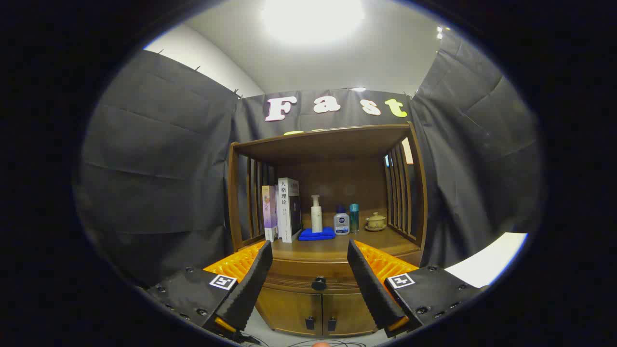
Who is nearer to the camera, the spot at [299, 98] or the spot at [381, 178]?

spot at [381, 178]

What's the distance from my viewpoint to the drawer seen at [313, 271] in meters?

0.347

Based on this photo, what's the distance between the spot at [381, 178] and the drawer seen at [313, 271] in meters?

0.533

Tell me the distance from the viewpoint to the spot at [328, 147]. In meters, please.

0.525

camera to the spot at [238, 113] distance pls
In meters, please.

1.203

